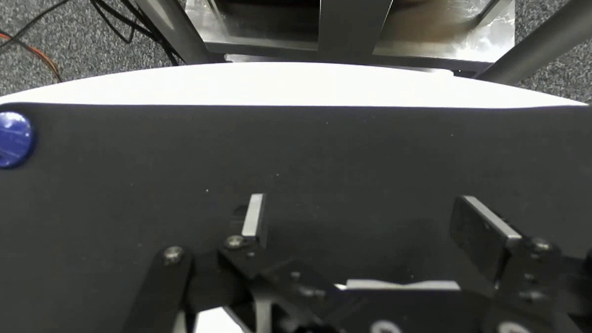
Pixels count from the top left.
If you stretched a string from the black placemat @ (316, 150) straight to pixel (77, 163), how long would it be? 130 millimeters
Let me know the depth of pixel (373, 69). 185 millimeters
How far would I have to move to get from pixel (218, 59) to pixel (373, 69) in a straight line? 669 millimeters
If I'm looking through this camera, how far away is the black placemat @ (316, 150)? 179 millimeters
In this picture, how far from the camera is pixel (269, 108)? 183 millimeters
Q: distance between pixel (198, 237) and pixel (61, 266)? 74 millimeters
